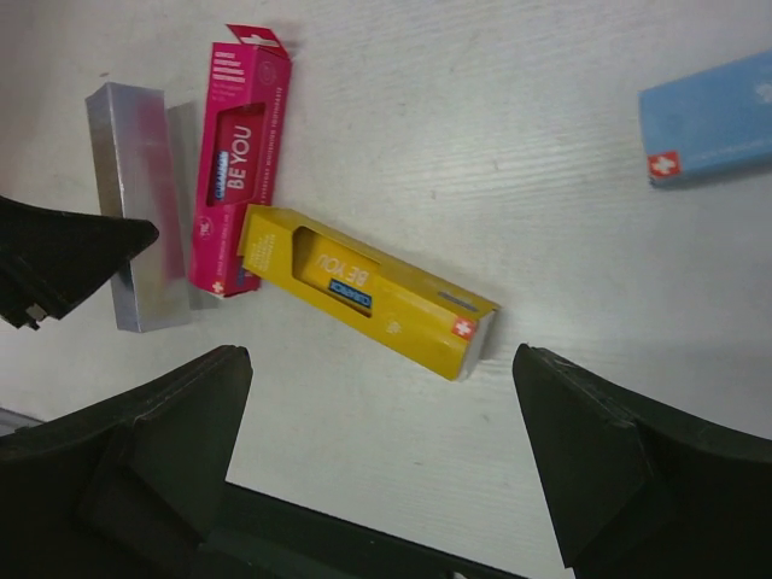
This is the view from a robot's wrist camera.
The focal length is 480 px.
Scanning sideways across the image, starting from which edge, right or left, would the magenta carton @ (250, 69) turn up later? right
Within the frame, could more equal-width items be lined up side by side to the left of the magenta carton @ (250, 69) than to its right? no
